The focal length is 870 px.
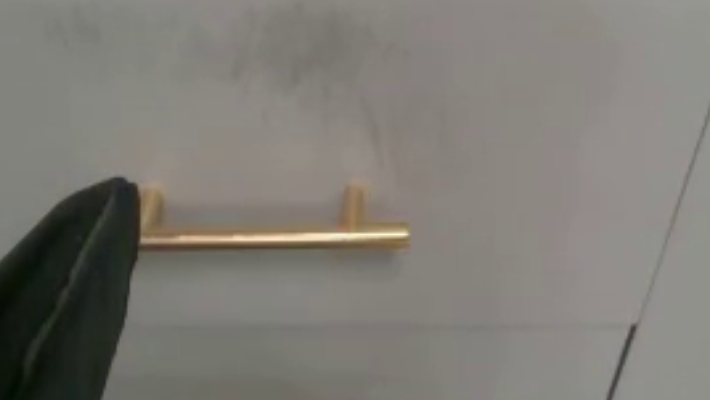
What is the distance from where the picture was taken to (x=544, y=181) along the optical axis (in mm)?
402

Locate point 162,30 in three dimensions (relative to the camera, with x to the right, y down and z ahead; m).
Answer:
(-0.072, -0.064, 0.334)

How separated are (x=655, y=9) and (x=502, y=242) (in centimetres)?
15.2

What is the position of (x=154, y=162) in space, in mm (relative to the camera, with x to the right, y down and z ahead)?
(-88, -16, 391)

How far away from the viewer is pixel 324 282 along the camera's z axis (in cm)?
46.2

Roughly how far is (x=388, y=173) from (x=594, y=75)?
103 mm

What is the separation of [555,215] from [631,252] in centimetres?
5.6

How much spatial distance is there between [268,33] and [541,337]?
0.27m

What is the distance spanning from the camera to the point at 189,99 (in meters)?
0.36

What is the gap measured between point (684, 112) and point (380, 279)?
0.18 m

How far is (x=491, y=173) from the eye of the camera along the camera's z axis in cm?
39.6

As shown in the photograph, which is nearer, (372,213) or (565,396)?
(372,213)

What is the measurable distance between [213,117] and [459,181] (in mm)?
116

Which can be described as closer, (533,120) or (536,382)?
(533,120)

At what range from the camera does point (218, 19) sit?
0.33m

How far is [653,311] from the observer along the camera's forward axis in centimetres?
49.1

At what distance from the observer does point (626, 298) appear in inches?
18.89

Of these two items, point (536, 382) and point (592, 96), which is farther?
point (536, 382)

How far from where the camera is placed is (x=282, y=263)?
44.8cm

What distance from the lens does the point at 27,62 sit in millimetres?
346

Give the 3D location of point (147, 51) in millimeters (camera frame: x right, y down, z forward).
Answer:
(-80, -57, 342)
